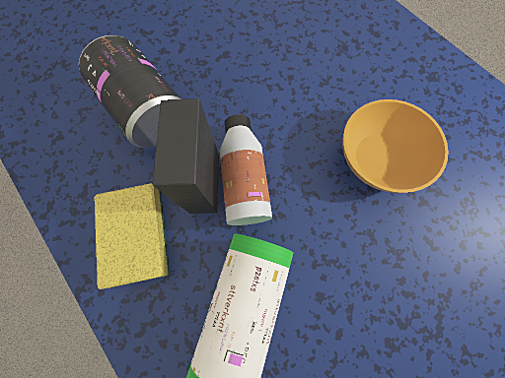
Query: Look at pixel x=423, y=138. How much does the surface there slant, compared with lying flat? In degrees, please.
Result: 60
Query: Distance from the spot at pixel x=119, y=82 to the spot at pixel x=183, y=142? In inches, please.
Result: 5
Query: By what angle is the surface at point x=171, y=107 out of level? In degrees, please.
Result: 0
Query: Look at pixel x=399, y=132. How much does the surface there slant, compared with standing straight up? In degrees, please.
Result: 47
